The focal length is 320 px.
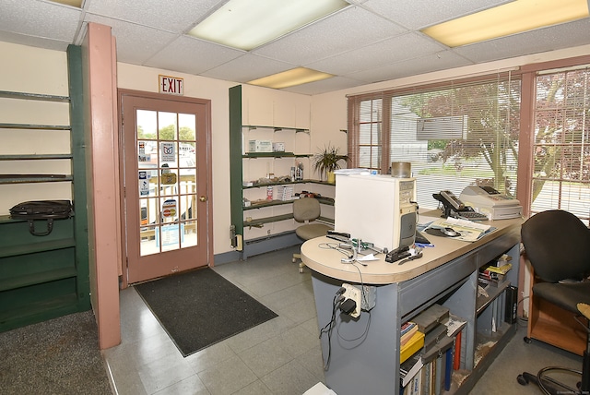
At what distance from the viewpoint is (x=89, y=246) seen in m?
3.12

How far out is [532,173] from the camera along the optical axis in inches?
126

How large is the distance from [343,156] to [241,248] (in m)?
2.02

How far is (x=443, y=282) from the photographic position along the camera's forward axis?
188 cm

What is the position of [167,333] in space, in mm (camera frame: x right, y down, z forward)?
(-1130, 1203, 2848)

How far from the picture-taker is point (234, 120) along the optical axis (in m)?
4.46

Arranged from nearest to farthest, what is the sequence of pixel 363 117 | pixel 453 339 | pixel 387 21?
1. pixel 453 339
2. pixel 387 21
3. pixel 363 117

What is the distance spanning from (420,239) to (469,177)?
2041 millimetres

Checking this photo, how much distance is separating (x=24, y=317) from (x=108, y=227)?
1412mm

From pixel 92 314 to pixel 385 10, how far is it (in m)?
3.75

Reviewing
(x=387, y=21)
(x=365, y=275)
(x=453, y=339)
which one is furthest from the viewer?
(x=387, y=21)

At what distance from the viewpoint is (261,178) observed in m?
5.02

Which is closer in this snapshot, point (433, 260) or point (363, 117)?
point (433, 260)

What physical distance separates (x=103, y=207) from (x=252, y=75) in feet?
8.24

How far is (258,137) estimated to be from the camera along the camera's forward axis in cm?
493

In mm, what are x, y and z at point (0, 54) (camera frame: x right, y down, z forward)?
(-2665, -1289, 2912)

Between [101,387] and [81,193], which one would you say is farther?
[81,193]

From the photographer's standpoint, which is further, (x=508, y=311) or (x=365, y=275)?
(x=508, y=311)

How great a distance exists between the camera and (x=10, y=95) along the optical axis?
110 inches

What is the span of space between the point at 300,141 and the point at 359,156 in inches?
46.8

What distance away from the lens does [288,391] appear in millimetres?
2180

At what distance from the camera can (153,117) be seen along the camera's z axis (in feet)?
12.7

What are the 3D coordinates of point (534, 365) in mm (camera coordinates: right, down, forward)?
(1853, 1303, 2492)
